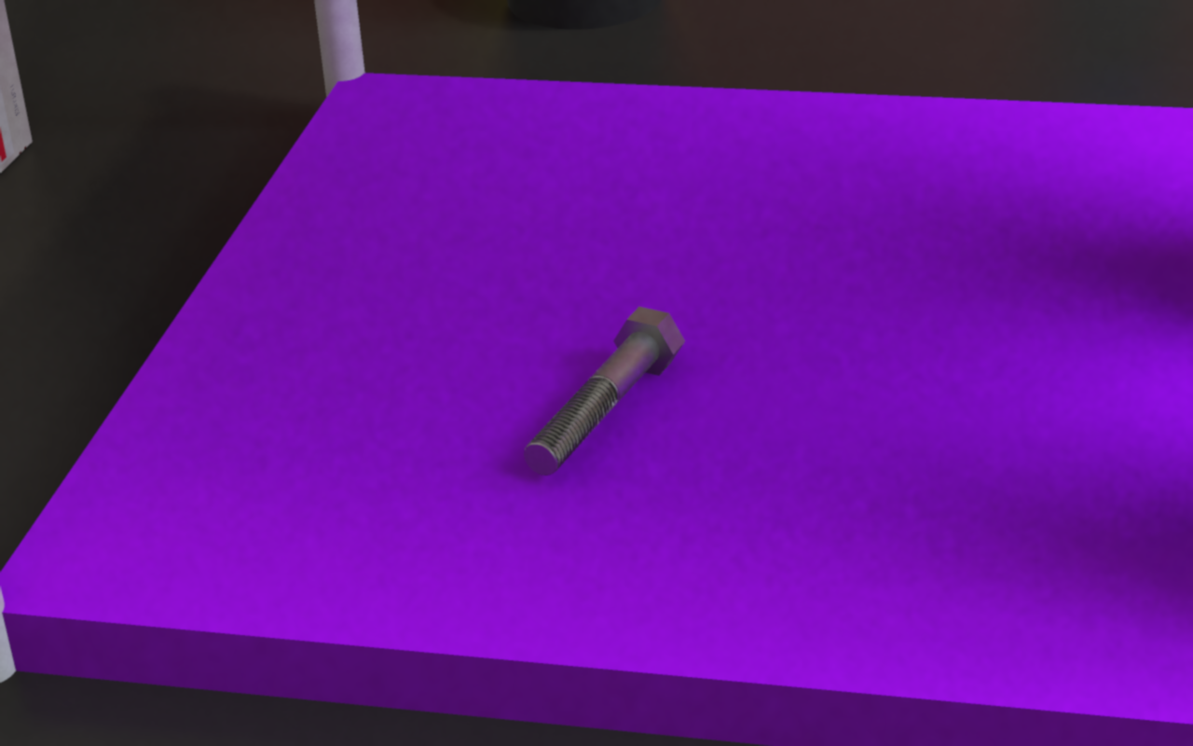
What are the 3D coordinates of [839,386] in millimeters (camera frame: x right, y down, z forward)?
(51, 3, 504)

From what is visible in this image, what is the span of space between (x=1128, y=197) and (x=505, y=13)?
8.76 inches

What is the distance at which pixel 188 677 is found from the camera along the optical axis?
1.483 feet

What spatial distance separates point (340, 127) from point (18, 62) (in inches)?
5.30

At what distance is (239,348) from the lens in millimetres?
530

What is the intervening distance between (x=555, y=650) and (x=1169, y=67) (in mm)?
310

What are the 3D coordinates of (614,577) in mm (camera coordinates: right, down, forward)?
(3, 39, 452)

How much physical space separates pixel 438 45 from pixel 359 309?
175 mm

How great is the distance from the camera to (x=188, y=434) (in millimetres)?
502

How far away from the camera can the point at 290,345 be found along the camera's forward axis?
53.0 centimetres

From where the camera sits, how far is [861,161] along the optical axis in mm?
590

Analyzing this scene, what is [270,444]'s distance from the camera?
49.7 cm

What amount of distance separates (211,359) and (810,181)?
155mm

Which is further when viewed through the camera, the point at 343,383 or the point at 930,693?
the point at 343,383

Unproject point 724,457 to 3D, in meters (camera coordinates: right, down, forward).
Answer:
(0.026, 0.017, 0.484)

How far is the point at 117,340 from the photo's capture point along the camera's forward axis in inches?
22.20

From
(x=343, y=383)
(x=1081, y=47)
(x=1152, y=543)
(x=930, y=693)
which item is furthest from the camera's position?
(x=1081, y=47)

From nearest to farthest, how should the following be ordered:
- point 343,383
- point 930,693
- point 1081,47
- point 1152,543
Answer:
point 930,693 → point 1152,543 → point 343,383 → point 1081,47

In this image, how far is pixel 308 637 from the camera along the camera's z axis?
0.441 m

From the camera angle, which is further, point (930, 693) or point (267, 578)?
point (267, 578)

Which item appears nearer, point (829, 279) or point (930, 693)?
point (930, 693)

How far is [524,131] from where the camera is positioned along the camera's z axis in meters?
0.614

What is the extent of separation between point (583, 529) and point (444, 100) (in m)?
0.200
